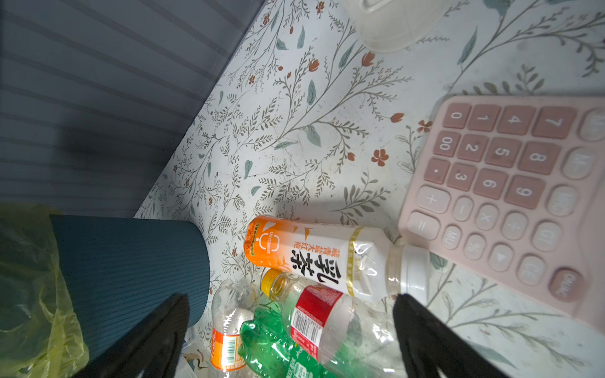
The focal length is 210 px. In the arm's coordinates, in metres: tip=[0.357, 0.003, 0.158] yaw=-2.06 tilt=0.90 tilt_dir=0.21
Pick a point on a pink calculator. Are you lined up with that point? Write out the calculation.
Pink calculator: pixel (510, 196)
Where the gripper would land, going straight down: (368, 269)
Offset right in the image ≈ 0.091 m
Offset up in the image ≈ 0.051 m
Image right, in the arm's axes = (cos(yaw), sin(yaw)) = (cos(-2.06), sin(-2.06)) = (-0.470, -0.883)
Image up, in the arm's axes = (-sin(yaw), cos(yaw)) = (0.883, -0.470)
Move = offset right * image right + offset up * image up = 0.091 * (-0.470, -0.883) + 0.051 * (0.883, -0.470) = (0.002, -0.104) m
New position = tip + move = (0.357, 0.003) + (0.002, -0.104) = (0.359, -0.101) m
Length of the move = sqrt(0.002^2 + (-0.104)^2) = 0.104 m
Lined up (within 0.02 m)? 0.104 >= 0.02, so no
